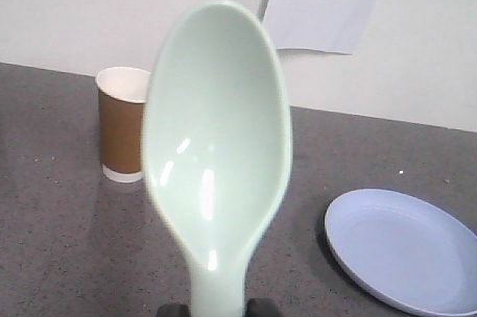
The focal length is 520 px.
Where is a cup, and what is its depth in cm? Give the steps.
Location: (122, 86)
Endpoints: (114, 179), (123, 67)
Apparent size = sqrt((123 - 114)**2 + (179 - 67)**2) = 112 px
Real size ~ 14.6 cm
Depth = focal length * real size / apparent size = 520 * 14.6 / 112 = 67.8 cm
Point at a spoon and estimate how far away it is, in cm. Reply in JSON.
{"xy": [217, 143], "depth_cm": 13.4}
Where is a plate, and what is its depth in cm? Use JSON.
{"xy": [403, 249], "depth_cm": 68.7}
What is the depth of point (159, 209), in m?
0.13
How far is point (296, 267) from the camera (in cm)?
63.0
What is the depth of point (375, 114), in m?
1.00
